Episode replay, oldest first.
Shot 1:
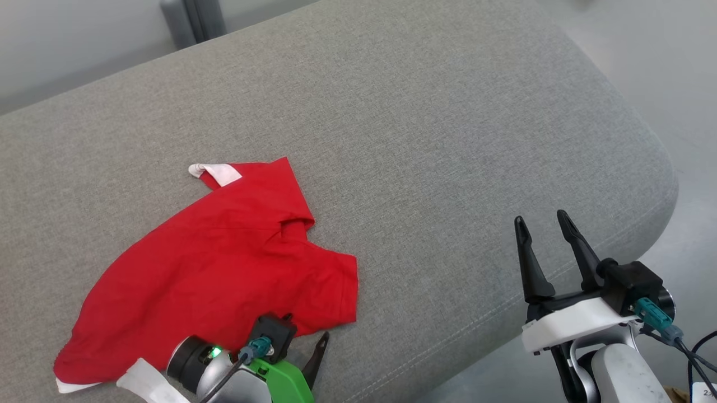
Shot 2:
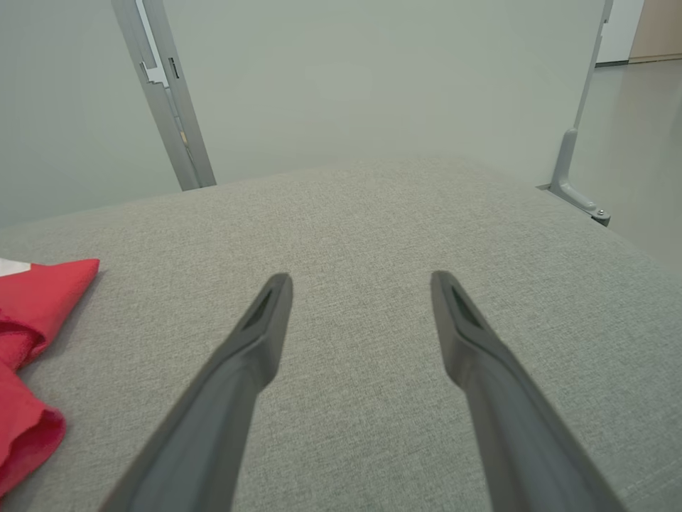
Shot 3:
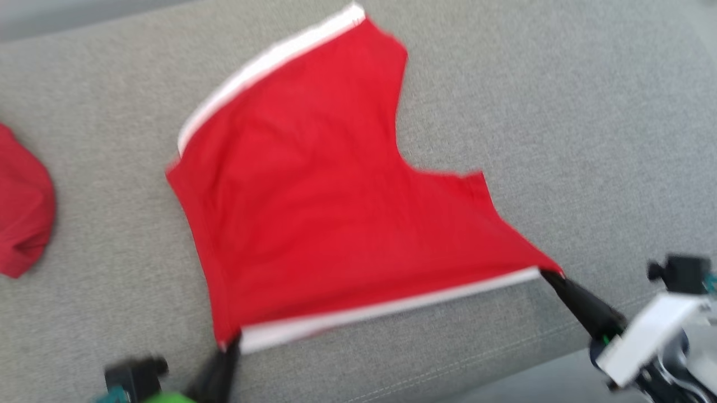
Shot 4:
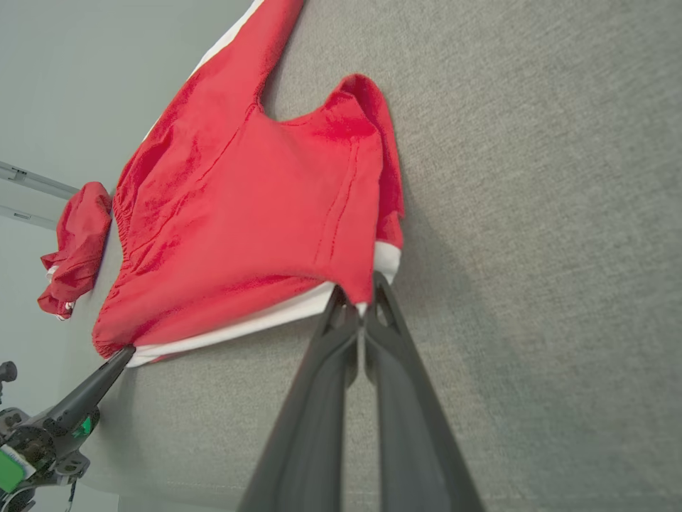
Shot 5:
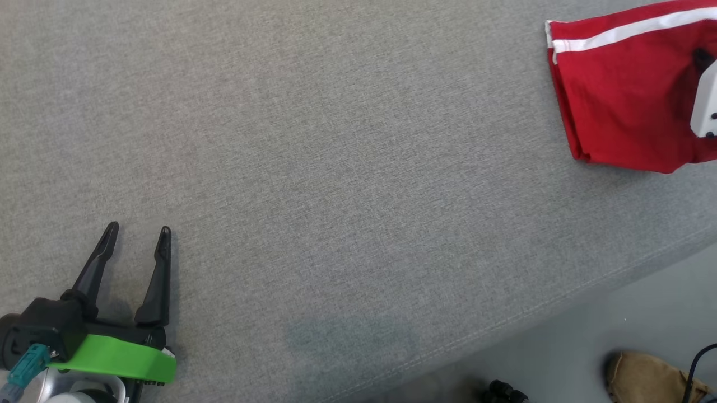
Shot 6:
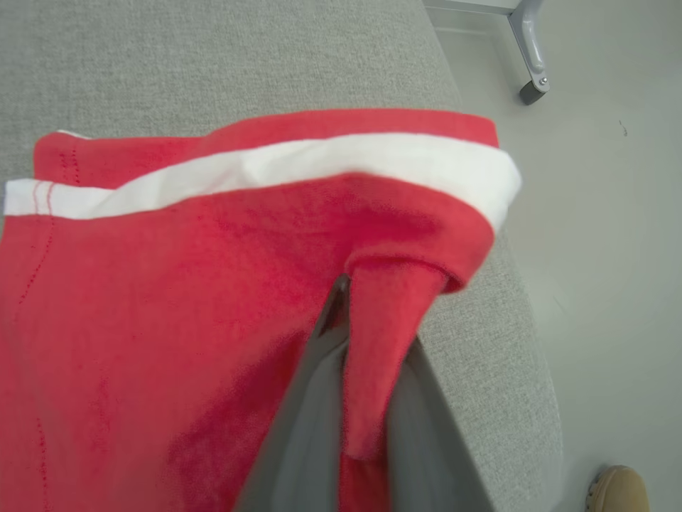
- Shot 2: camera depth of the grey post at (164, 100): 66.8 centimeters.
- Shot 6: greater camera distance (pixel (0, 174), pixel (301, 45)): Pixel (301, 45).
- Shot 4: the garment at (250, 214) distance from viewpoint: 21.6 centimeters.
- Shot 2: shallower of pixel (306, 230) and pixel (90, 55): Pixel (306, 230).
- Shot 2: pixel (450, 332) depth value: 8.3 centimeters.
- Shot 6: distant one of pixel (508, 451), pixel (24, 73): Pixel (508, 451).
